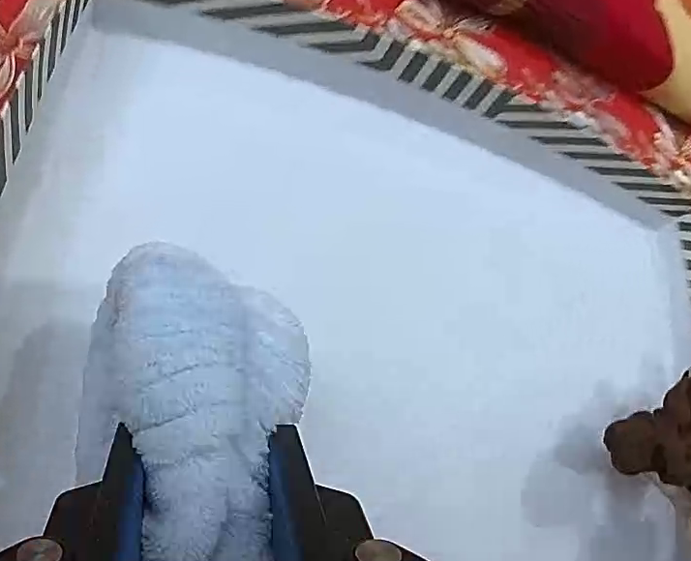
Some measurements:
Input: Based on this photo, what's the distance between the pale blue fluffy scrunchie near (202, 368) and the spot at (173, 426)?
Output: roughly 1.3 centimetres
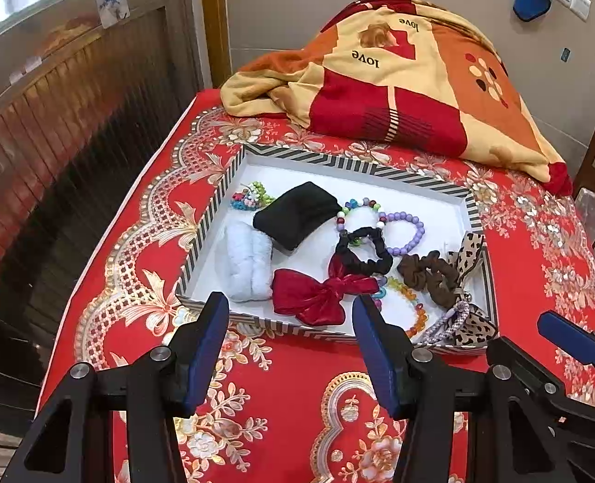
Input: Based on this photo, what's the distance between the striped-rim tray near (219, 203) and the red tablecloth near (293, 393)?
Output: roughly 22.0 centimetres
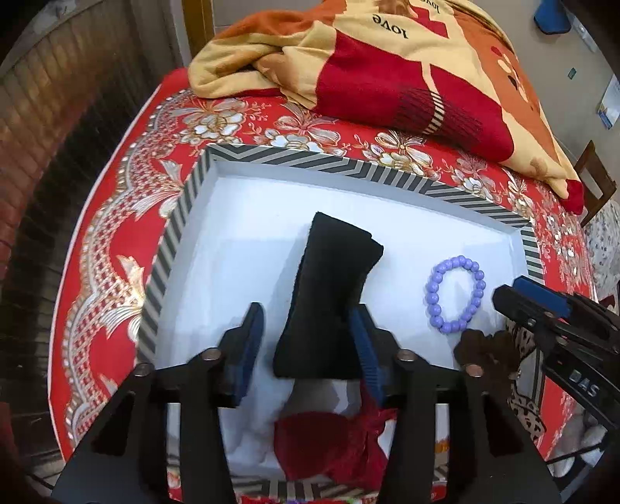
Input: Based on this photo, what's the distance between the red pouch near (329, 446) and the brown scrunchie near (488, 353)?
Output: roughly 13.8 centimetres
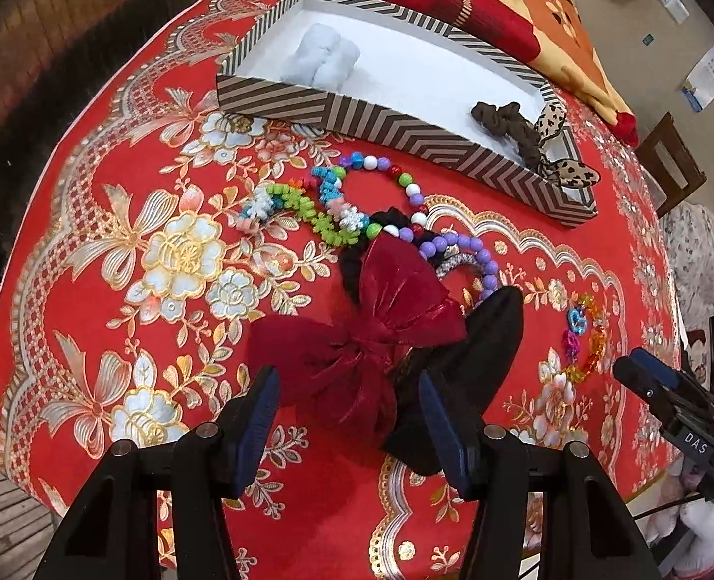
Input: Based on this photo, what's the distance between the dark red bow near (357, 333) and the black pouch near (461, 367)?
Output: roughly 5.1 centimetres
